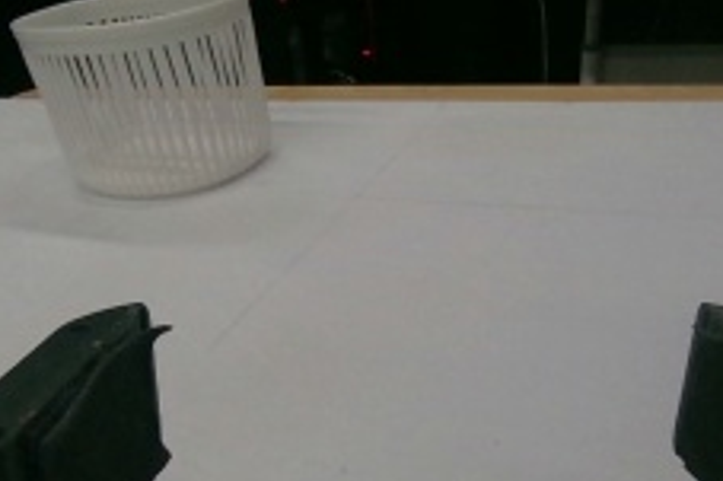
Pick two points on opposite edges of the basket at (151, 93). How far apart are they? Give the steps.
Real size ≈ 12.1 cm
Opposite edges: (35, 88), (257, 48)
Size in the image = √((257 - 35)² + (88 - 48)²) = 226 px
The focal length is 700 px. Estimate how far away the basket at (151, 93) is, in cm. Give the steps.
Distance = focal length × real size / size in the image = 700 × 12.1 / 226 = 37.5 cm
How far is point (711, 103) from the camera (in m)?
0.403
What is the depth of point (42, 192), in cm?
42.2
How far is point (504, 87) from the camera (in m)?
0.530
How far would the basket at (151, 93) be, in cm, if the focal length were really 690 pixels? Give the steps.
Distance = focal length × real size / size in the image = 690 × 12.1 / 226 = 36.9 cm
